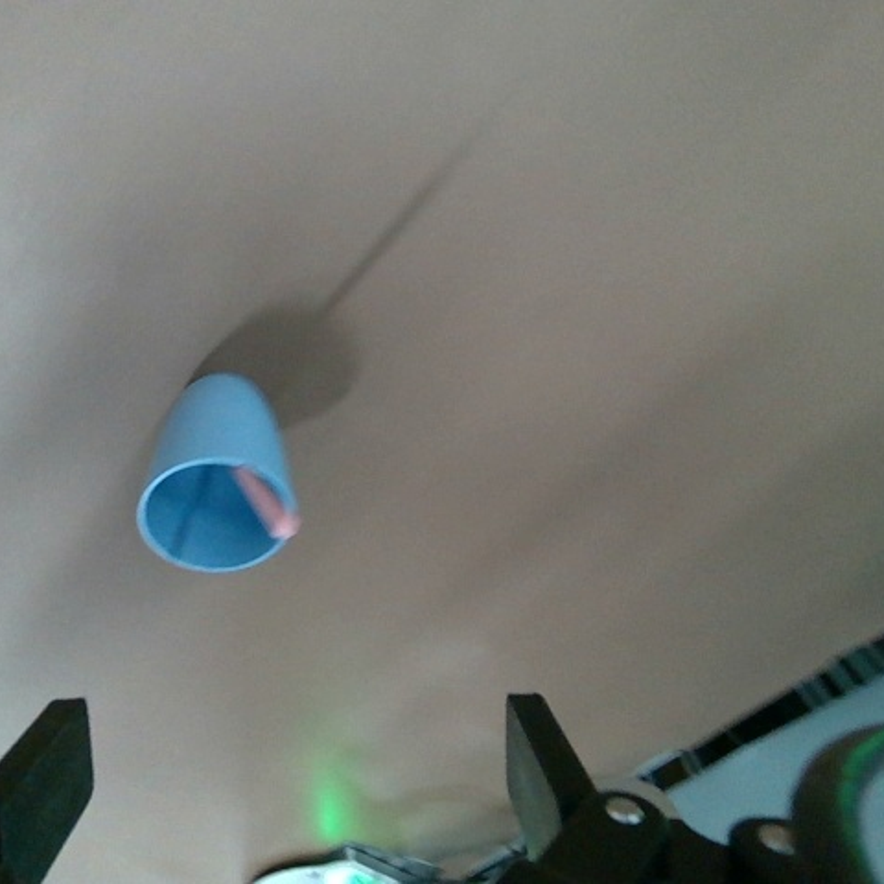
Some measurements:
Query: So is the chopstick closer to the fingertips, or the cup?
Result: chopstick
